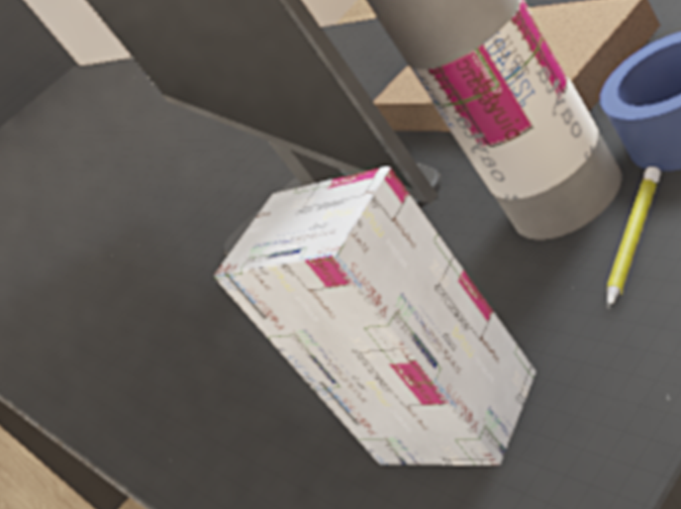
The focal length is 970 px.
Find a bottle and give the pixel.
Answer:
[465, 33]

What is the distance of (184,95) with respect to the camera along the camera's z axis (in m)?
1.001

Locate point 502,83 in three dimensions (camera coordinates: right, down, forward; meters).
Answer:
(0.103, -0.109, 0.607)

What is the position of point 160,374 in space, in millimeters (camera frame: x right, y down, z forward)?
(-155, 103, 871)

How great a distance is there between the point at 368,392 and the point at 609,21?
42.2cm

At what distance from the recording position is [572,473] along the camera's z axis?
0.512 meters

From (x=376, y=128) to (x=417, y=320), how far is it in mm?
121

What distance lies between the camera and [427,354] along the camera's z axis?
51.3 cm

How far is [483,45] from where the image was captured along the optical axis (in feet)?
1.948

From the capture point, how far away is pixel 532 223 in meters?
0.674

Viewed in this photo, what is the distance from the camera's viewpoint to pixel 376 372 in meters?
0.533

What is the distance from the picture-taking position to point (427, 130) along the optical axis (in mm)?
922

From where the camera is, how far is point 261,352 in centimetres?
79.7

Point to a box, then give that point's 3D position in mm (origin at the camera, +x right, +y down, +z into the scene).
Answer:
[380,322], at (21, 34, 495)
